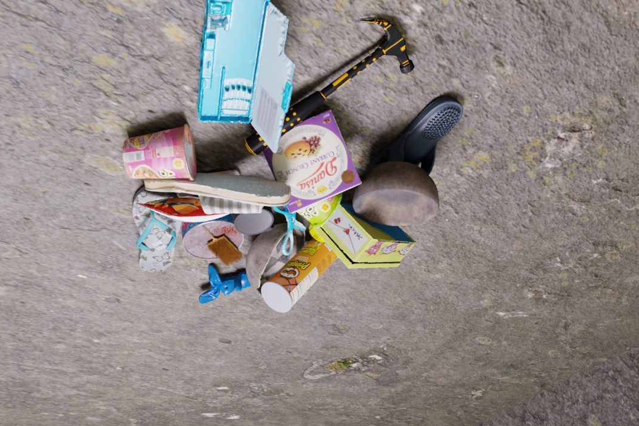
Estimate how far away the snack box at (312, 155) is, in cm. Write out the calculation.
Endpoints: (302, 121), (332, 196)
Actual span: about 14.7 cm
Span in the image = sqrt((332 - 302)^2 + (196 - 121)^2) = 81 px
Focal length: about 550 px
Distance = focal length * actual span / span in the image = 550 * 14.7 / 81 = 99.8 cm
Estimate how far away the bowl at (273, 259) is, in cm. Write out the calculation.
Endpoints: (305, 231), (251, 286)
Actual span: about 16.8 cm
Span in the image = sqrt((305 - 251)^2 + (286 - 231)^2) = 77 px
Distance = focal length * actual span / span in the image = 550 * 16.8 / 77 = 120.0 cm
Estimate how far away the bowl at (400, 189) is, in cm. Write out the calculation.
Endpoints: (352, 196), (438, 196)
Actual span: about 16.5 cm
Span in the image = 438 - 352 = 86 px
Distance = focal length * actual span / span in the image = 550 * 16.5 / 86 = 105.5 cm
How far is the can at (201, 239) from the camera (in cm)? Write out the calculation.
Endpoints: (182, 243), (241, 233)
Actual span: about 12.8 cm
Span in the image = sqrt((241 - 182)^2 + (243 - 233)^2) = 60 px
Distance = focal length * actual span / span in the image = 550 * 12.8 / 60 = 117.3 cm
